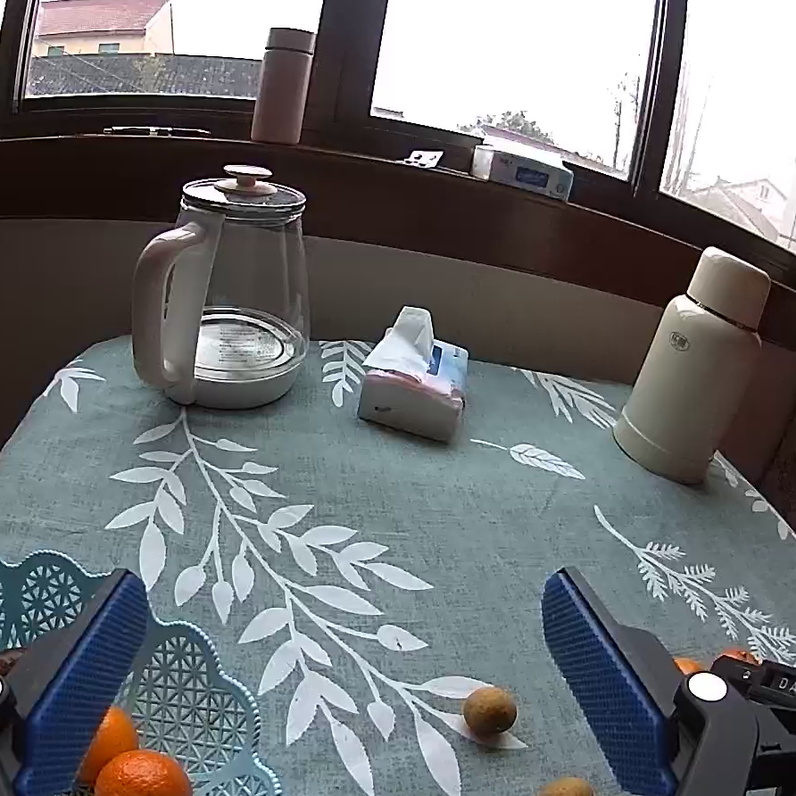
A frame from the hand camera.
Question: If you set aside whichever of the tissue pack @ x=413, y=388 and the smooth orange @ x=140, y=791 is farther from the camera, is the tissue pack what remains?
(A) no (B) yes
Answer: A

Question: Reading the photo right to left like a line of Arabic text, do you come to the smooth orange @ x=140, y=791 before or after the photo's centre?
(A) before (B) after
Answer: B

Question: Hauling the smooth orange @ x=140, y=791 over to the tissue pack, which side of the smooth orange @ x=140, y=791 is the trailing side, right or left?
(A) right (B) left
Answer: B

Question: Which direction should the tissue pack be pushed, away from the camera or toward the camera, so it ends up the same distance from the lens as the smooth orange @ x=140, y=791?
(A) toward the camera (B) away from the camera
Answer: A

